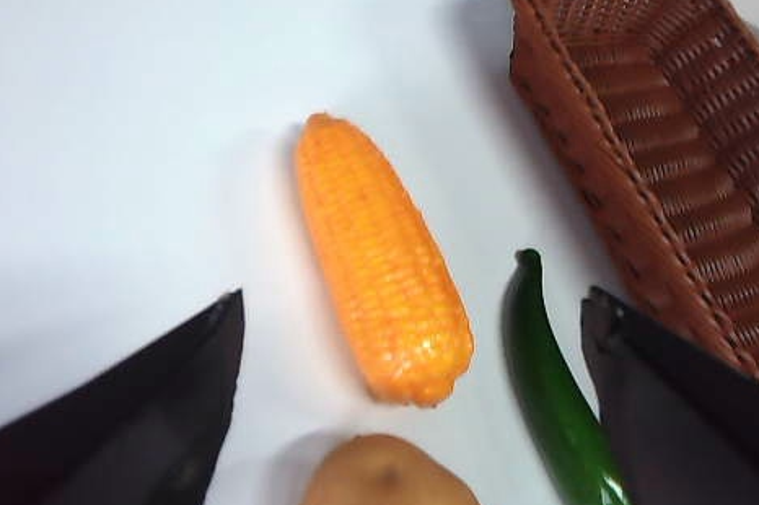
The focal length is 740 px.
1. From the camera's view, if a tape measure were pulled out from the gripper to reach the cucumber, which way would it extend, left or right?
right
2. If the photo is cropped starting at the upper edge, would the corn be removed before the potato?
yes
3. If the gripper moves right in the camera's view, relative to the cucumber is it heading away from it or toward it?
toward it
